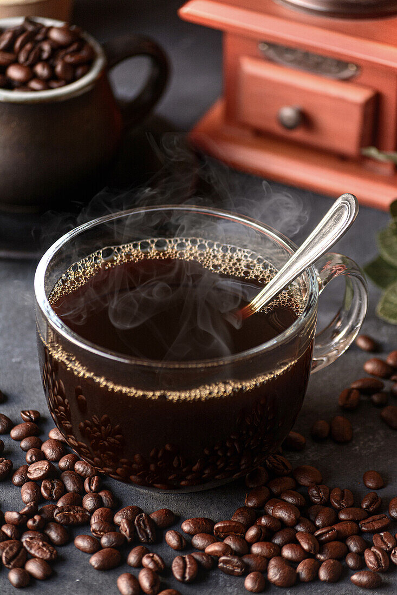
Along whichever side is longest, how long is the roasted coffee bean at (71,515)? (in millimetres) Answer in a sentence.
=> The span of the roasted coffee bean at (71,515) along its longest direction is 12 millimetres.
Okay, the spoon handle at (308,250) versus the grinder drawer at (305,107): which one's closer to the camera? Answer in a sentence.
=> From the camera's viewpoint, the closer of the spoon handle at (308,250) and the grinder drawer at (305,107) is the spoon handle.
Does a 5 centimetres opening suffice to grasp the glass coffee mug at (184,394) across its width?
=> no
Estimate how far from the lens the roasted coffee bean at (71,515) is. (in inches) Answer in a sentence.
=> The range from the camera to the roasted coffee bean at (71,515) is 15.3 inches.
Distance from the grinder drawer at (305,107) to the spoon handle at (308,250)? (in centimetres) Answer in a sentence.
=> The grinder drawer at (305,107) lies at a distance from the spoon handle at (308,250) of about 17.2 centimetres.
